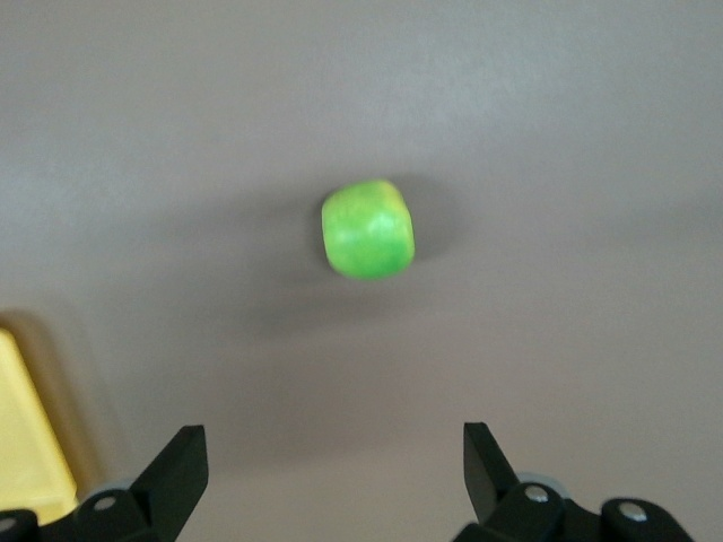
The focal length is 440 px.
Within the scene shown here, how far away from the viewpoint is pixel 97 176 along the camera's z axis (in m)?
0.405

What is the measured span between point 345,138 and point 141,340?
0.964 ft

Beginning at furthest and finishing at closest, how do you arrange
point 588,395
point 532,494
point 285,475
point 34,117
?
point 285,475
point 588,395
point 34,117
point 532,494

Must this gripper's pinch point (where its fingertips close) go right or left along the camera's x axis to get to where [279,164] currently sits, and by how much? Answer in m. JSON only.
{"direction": "left", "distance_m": 0.065}

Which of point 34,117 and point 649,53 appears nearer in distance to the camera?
point 649,53

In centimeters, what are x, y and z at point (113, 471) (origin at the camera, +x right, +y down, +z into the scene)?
(-29.2, 23.2, 50.5)

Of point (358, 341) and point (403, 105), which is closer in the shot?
point (403, 105)

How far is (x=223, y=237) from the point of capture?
1.365 feet

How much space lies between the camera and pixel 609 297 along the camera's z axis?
1.356 feet

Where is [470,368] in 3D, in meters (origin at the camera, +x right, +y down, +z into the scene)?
(0.108, 0.097, 0.443)

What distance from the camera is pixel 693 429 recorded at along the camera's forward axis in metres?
0.449

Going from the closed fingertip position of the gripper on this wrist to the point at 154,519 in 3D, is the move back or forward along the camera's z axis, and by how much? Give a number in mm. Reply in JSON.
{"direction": "back", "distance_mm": 50}

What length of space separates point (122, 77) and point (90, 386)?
321 mm

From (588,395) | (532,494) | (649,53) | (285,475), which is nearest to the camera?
(532,494)

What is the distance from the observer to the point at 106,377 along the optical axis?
18.40 inches

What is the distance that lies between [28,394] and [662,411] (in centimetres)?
64.9

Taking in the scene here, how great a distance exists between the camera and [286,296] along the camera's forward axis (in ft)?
1.411

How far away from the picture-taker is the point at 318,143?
0.386 meters

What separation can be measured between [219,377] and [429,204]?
0.281 meters

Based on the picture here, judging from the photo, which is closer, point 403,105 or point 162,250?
point 403,105

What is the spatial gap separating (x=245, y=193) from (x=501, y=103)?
238 millimetres

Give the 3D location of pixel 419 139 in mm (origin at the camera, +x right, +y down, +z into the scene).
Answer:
(48, -116, 381)

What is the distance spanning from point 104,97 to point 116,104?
1.2 centimetres

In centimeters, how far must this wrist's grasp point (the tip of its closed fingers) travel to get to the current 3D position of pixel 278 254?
27.5

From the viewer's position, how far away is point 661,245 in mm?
396

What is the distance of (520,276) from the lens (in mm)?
412

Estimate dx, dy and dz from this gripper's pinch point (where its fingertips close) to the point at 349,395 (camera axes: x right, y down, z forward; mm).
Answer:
(-5, 69, 295)
